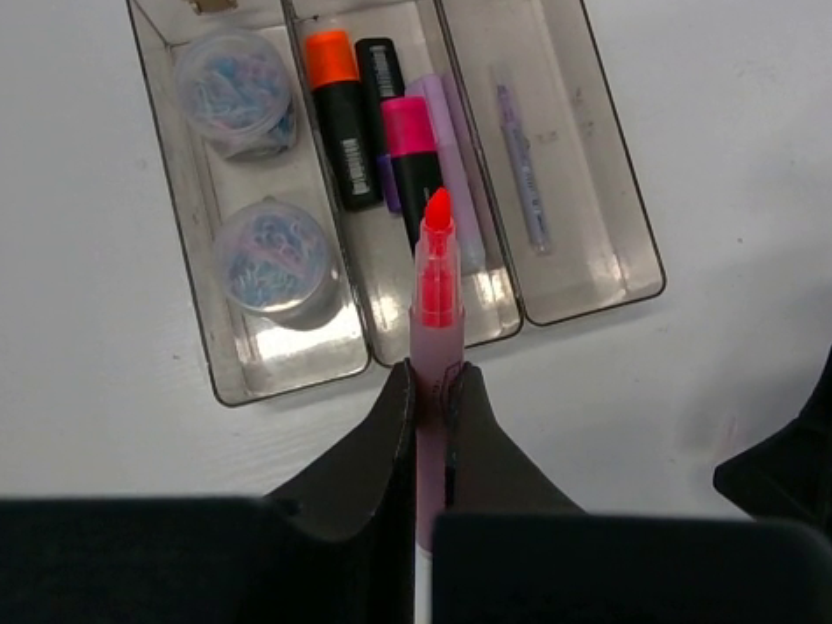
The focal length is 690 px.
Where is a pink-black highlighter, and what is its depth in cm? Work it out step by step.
Pixel: (410, 141)
Endpoints: (395, 175), (438, 166)
Apparent span = sqrt((438 - 395)^2 + (175 - 166)^2) = 44 px
Physical span: about 2.4 cm
Depth = focal length * physical span / apparent span = 690 * 2.4 / 44 = 37.6 cm
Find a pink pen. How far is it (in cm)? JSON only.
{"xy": [438, 307], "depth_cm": 13.5}
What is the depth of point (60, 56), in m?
0.404
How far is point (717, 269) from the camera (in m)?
0.424
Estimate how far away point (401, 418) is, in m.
0.109
